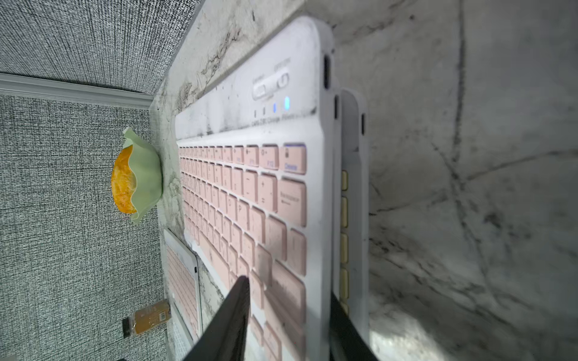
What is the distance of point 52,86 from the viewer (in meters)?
0.524

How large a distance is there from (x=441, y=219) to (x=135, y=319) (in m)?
0.726

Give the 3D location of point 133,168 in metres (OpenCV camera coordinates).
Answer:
(-0.324, -0.015, 0.443)

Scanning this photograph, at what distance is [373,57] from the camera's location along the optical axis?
3.42 inches

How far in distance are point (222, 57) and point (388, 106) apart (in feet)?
0.583

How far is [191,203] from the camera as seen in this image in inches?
8.89

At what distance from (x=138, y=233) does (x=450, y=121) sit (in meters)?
0.838

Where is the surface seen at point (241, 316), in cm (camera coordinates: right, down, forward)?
(-1.5, 5.1, 7.8)

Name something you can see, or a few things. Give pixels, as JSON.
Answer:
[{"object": "yellow-keyed keypad", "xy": [344, 219]}]

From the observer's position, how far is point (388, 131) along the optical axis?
8.4 centimetres

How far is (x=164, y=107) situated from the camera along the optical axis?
1.433 feet

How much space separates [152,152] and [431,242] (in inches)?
22.52

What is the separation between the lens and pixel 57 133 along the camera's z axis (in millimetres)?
556

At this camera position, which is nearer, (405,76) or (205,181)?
(405,76)

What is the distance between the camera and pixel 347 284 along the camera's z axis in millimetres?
97

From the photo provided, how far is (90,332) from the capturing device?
23.93 inches

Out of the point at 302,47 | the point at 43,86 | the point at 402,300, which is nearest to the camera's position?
the point at 302,47

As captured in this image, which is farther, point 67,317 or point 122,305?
point 122,305
